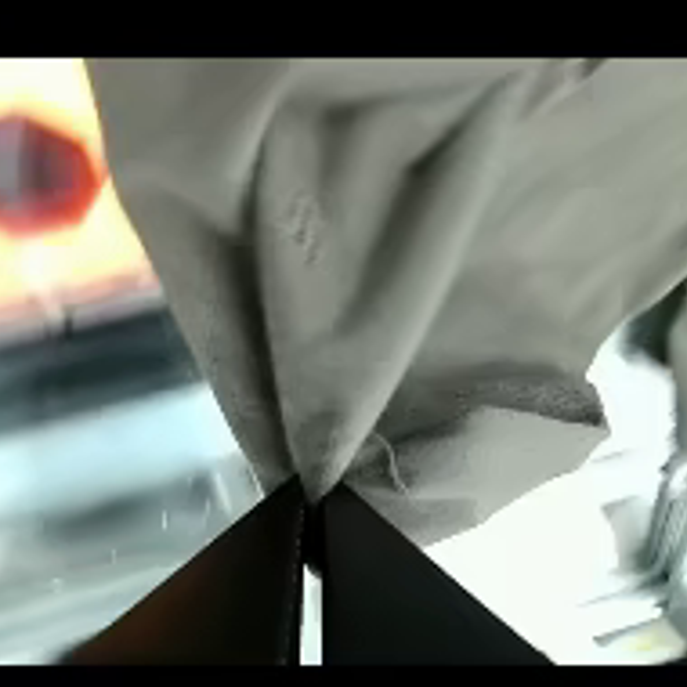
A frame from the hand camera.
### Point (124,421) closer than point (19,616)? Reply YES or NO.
YES

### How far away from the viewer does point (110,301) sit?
I'd say 26.8 centimeters.

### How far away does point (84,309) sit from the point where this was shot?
Approximately 26.7 centimeters.

